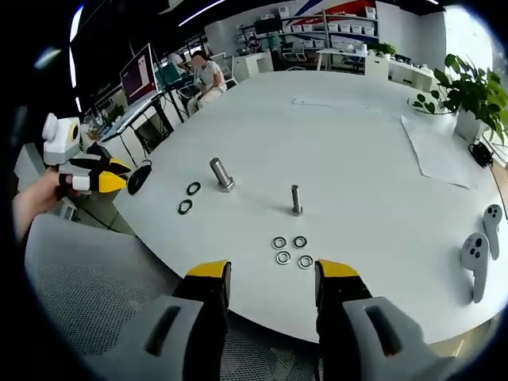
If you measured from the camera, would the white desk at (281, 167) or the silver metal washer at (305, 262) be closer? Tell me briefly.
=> I'd say the silver metal washer.
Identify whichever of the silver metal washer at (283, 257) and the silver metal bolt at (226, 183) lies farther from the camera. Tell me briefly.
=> That would be the silver metal bolt.
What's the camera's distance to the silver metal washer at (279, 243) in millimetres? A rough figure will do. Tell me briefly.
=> Estimated at 230 millimetres.
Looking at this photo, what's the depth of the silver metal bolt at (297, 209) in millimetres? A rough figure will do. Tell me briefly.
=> Roughly 244 millimetres from the viewpoint.
